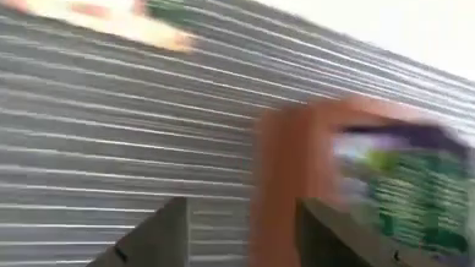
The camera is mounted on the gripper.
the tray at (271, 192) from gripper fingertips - 8.2cm
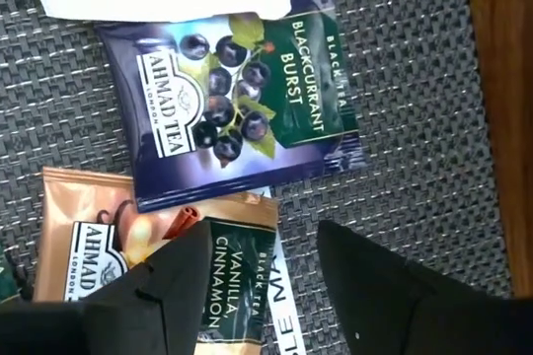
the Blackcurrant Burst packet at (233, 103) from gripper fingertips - 4.5cm
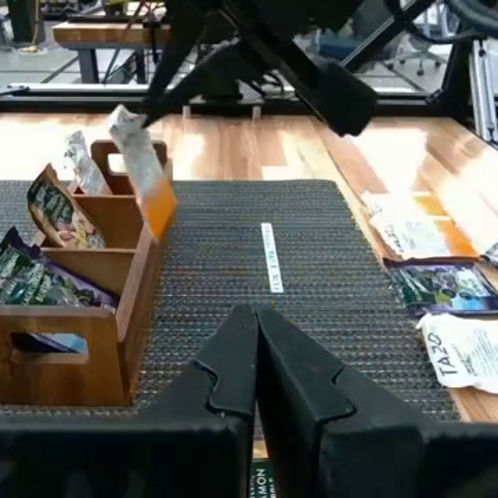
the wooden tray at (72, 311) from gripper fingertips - 13.8cm
